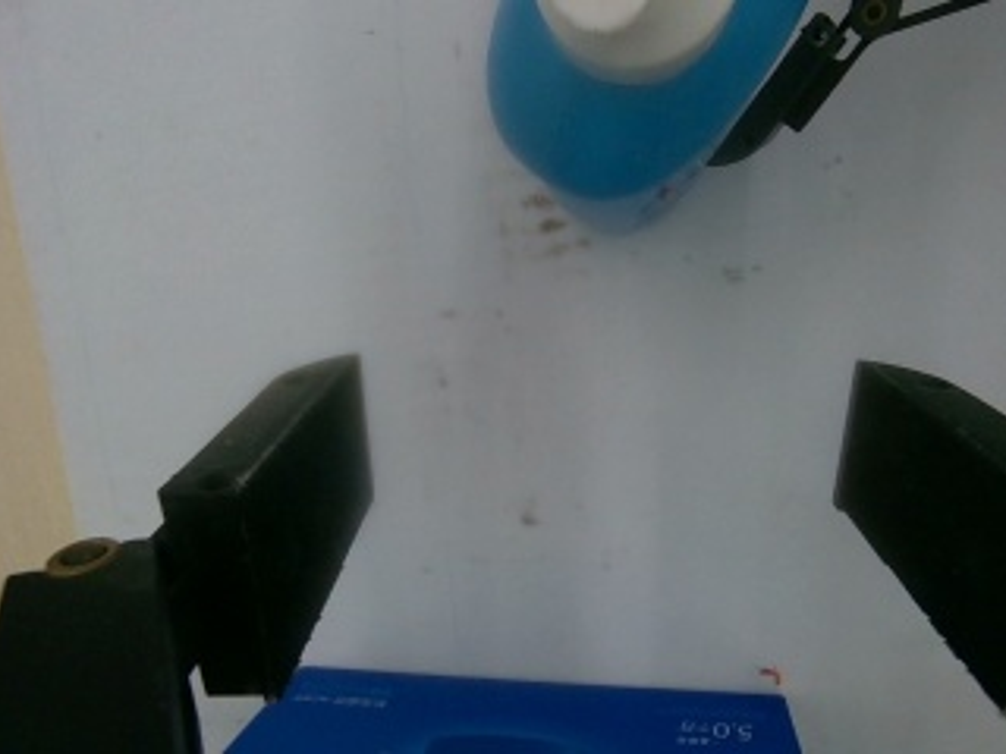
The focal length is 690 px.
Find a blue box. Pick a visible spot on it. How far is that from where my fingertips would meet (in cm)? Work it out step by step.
Where the fingertips would meet: pixel (596, 422), depth ≈ 11.4 cm
Blue box: pixel (350, 711), depth ≈ 31.5 cm
Ahead = object depth - fingertip depth = 31.5 - 11.4 = 20.1 cm
Right of the fingertips ≈ -9.7 cm
Down from the fingertips ≈ 14.8 cm
Distance = √(ahead² + right² + down²) = √(20.1² + (-9.7)² + 14.8²) = 26.8 cm
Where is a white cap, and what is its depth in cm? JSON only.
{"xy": [633, 39], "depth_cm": 9.9}
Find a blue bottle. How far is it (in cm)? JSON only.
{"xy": [614, 120], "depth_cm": 12.5}
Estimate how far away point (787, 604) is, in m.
0.310
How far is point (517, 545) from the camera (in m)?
0.323
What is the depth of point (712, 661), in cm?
32.0
